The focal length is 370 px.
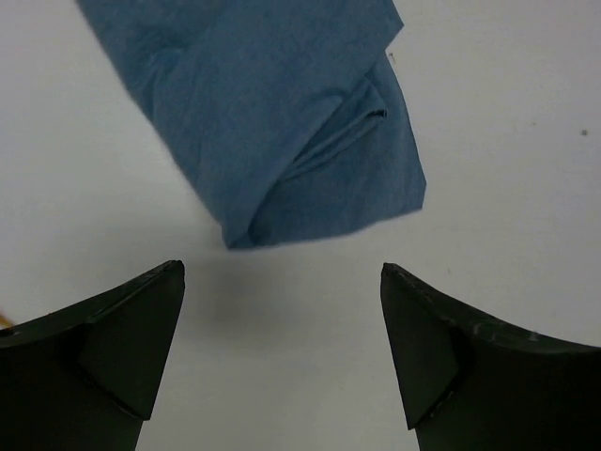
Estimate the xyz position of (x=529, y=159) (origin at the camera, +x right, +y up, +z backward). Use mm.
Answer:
(219, 65, -339)

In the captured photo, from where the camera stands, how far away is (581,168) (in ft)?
1.139

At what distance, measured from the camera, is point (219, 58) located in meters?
0.249

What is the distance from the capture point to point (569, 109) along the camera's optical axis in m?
0.339

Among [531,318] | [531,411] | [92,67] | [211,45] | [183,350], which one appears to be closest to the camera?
[531,411]

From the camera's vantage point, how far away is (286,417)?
1.108 ft

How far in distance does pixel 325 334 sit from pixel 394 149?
17.1 centimetres

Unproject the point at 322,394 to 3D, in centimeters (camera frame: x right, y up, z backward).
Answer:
(2.7, -15.2, -33.9)

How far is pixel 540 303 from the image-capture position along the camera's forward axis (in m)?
0.360

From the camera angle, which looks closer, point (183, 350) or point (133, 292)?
point (133, 292)

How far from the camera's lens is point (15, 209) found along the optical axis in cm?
28.4

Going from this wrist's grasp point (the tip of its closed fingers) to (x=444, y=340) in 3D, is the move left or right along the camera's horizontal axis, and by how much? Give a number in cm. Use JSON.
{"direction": "right", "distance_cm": 4.0}

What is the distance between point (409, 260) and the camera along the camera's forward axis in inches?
13.20

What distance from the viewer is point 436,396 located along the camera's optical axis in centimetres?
9.0

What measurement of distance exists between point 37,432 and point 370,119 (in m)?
0.265

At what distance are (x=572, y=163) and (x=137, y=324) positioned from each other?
1.315 ft

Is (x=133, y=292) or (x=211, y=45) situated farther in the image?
(x=211, y=45)

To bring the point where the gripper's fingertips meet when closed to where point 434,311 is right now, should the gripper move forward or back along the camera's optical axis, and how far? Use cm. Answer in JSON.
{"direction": "back", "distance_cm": 5.7}

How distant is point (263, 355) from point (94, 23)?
0.293 m

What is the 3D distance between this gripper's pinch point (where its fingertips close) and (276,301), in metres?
0.179

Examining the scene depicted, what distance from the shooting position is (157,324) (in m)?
0.122

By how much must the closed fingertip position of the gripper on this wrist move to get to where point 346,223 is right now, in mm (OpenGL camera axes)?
(47, 21, -137)

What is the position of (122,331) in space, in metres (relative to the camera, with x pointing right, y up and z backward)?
(-0.046, -0.027, -0.098)

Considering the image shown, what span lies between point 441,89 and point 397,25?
0.304 ft

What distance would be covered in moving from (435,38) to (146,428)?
0.421m

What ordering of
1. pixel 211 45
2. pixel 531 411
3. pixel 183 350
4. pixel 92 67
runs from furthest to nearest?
pixel 183 350 → pixel 92 67 → pixel 211 45 → pixel 531 411

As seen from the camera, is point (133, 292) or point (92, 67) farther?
point (92, 67)
